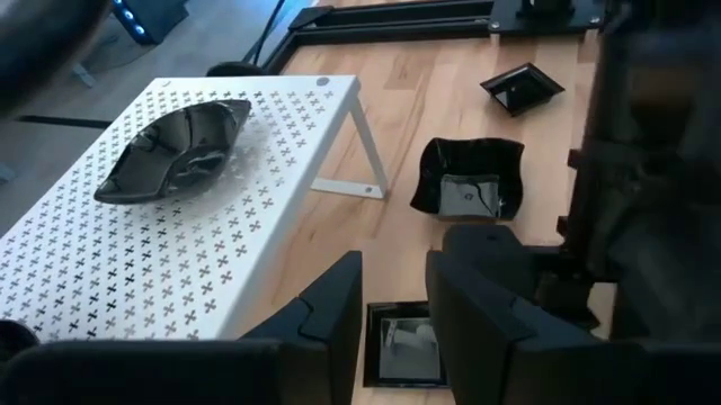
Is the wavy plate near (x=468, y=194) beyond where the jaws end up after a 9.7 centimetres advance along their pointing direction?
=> yes
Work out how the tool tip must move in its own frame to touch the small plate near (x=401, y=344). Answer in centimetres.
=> 1.9 centimetres to the right, 13.9 centimetres down, 12.8 centimetres forward
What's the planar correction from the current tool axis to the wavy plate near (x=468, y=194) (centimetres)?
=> 8.7 centimetres to the right, 5.1 centimetres down
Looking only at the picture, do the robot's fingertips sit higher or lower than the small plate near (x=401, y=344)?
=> higher
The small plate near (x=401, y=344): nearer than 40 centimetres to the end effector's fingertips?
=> yes
